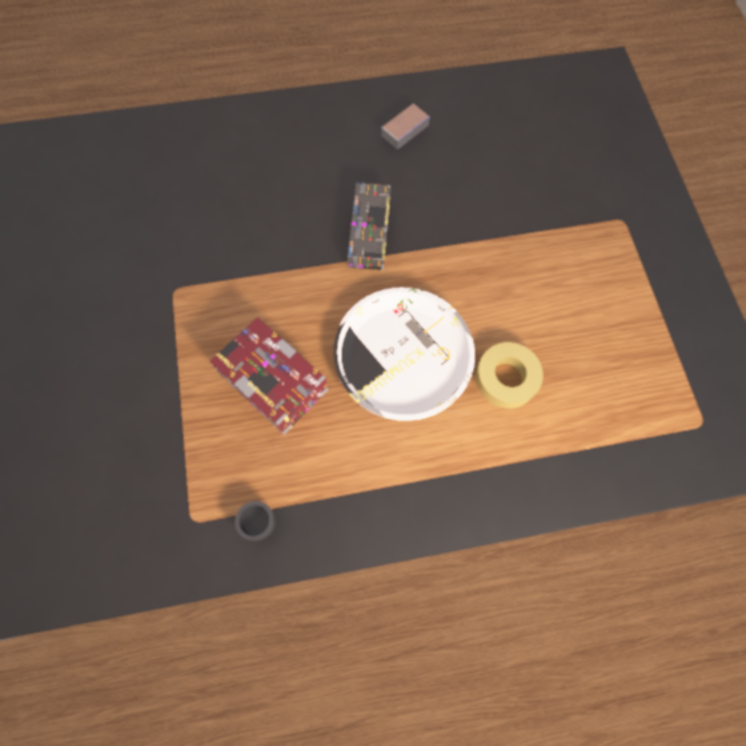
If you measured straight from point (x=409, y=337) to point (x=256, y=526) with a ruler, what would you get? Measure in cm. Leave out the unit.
23.9

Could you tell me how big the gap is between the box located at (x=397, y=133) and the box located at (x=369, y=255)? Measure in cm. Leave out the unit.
7.1

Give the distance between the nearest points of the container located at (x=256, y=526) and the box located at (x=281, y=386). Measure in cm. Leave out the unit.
6.8

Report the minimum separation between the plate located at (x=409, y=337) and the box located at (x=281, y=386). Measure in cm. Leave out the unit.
1.3

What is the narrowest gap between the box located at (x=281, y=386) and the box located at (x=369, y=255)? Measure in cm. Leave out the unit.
11.6

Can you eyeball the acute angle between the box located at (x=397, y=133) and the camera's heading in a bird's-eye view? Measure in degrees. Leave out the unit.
43

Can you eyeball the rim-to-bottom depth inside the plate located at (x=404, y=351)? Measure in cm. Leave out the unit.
1.5

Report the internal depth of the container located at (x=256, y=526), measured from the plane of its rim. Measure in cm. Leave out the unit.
1.7

